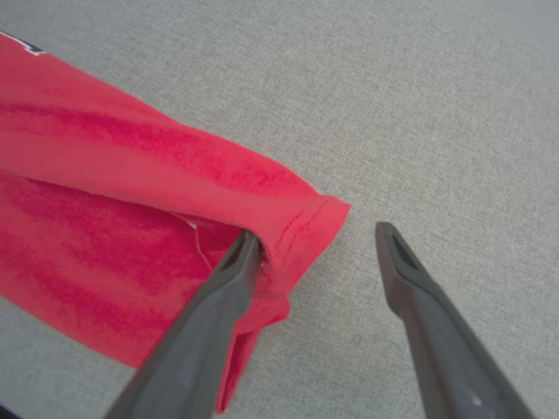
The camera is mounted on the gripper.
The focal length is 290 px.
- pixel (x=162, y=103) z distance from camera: 19.5 cm
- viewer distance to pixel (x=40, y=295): 16.4 cm
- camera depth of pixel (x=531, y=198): 19.4 cm
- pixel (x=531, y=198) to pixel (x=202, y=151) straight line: 23.4 cm
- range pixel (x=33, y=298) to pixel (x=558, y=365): 31.7 cm
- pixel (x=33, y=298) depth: 16.4 cm
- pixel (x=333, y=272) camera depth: 17.1 cm
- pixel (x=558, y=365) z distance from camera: 16.4 cm
